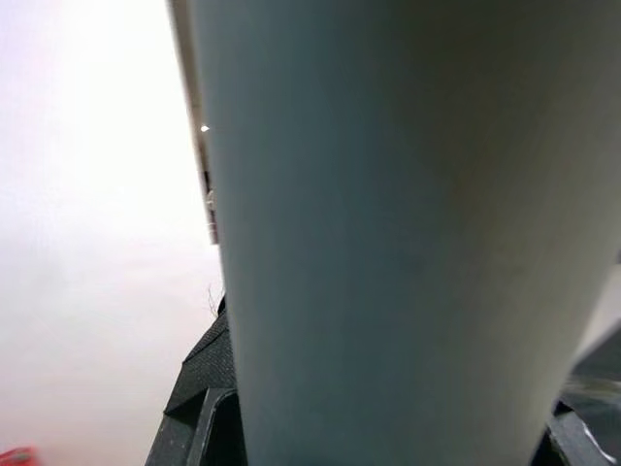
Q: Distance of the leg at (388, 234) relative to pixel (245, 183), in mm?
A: 16 millimetres
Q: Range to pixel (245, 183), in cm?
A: 4.2 centimetres
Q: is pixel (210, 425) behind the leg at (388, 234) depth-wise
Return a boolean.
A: True
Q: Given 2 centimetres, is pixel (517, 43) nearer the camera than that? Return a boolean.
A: False
